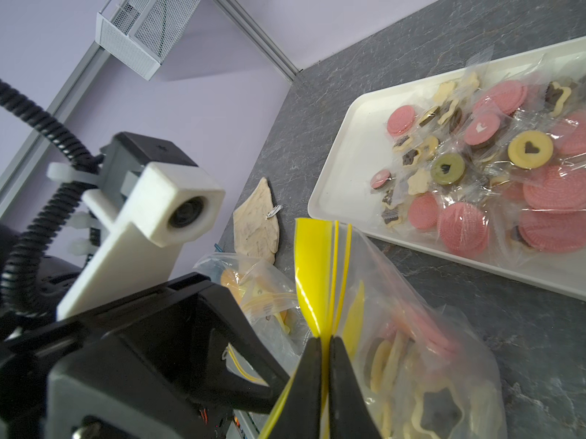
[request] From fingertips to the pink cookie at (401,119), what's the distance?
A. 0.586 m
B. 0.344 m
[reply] B
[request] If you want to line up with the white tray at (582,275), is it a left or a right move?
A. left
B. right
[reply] B
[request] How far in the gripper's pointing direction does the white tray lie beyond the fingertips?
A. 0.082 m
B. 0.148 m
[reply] A
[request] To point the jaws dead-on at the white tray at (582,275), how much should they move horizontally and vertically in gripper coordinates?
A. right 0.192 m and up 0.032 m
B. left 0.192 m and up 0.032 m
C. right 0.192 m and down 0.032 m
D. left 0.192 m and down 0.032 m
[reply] C
